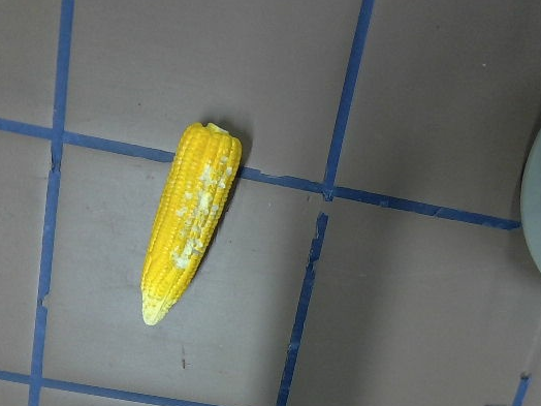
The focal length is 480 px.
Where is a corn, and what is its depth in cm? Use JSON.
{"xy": [205, 162], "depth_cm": 37.4}
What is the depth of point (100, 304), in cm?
44.7
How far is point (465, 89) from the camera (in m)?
0.413
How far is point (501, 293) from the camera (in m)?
0.460
